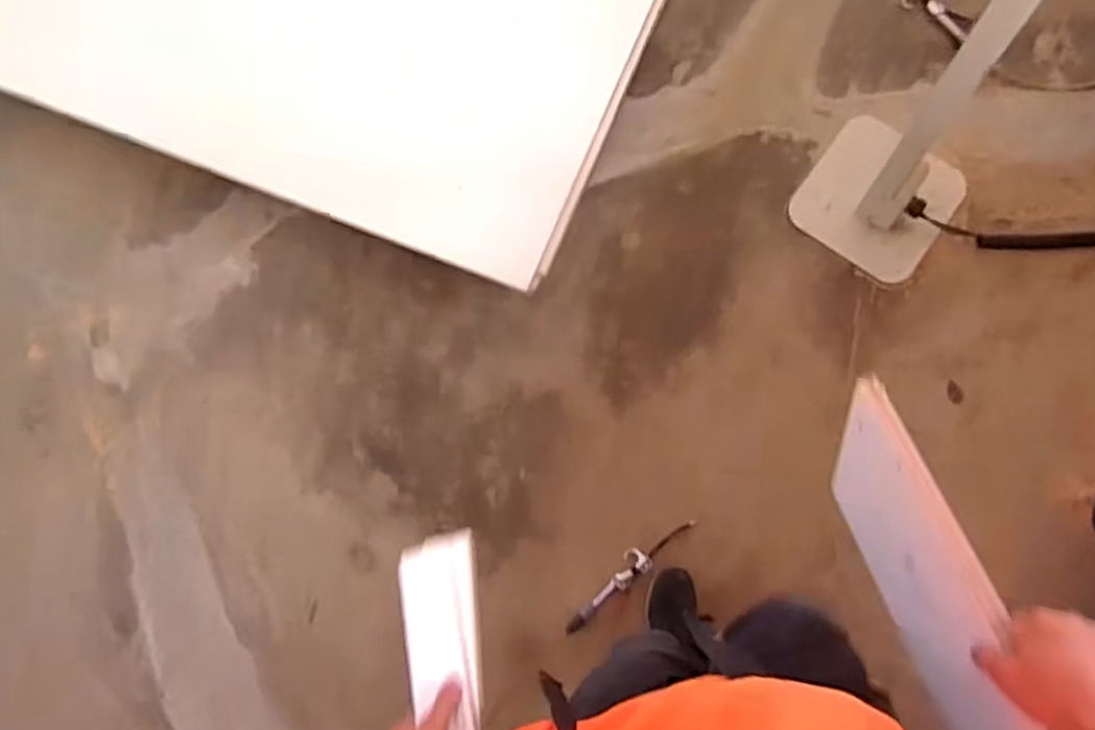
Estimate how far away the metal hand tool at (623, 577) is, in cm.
150.9
